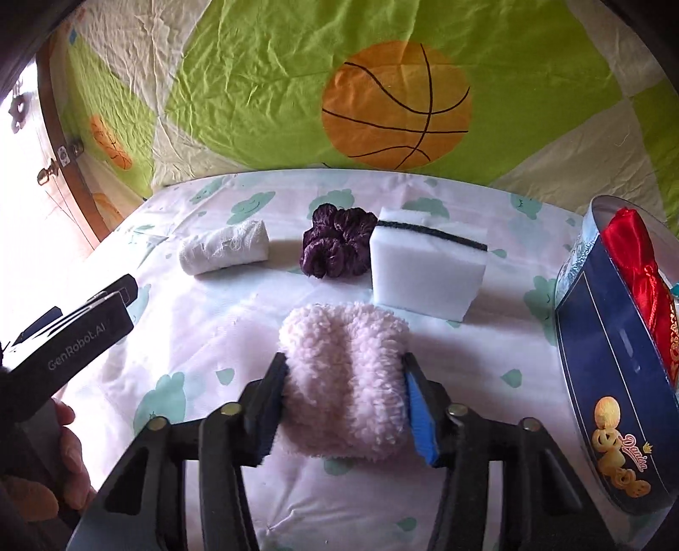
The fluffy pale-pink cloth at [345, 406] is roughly 5 centimetres across.
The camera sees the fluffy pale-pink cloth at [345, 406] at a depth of 10 centimetres.
